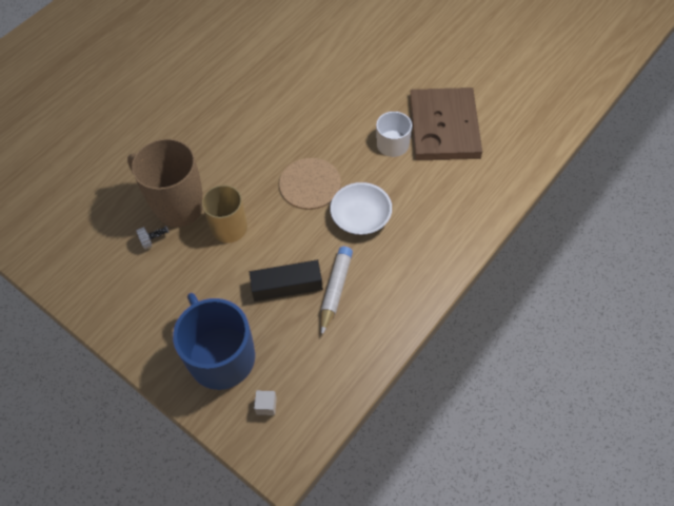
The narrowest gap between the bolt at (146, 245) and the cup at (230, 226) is 5.4 cm.
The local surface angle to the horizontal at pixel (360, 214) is 0°.
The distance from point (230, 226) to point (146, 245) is 11.6 cm.
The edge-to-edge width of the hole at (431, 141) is 2.8 cm.
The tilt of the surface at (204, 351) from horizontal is 0°.
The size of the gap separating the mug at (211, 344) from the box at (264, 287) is 4.1 cm.
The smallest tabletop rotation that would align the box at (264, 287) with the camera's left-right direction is 10°.
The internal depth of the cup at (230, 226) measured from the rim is 6.1 cm.
